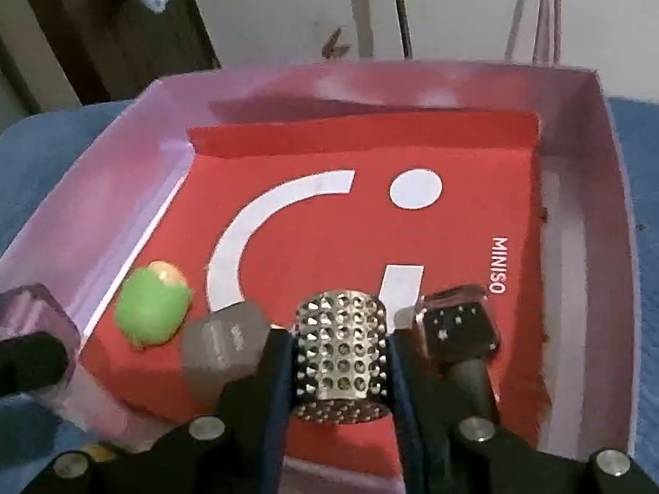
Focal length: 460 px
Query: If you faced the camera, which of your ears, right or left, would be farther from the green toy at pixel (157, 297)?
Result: left
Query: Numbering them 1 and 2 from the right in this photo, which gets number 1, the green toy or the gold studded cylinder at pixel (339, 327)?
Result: the gold studded cylinder
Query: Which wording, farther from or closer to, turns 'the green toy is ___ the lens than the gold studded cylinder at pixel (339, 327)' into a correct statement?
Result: farther from
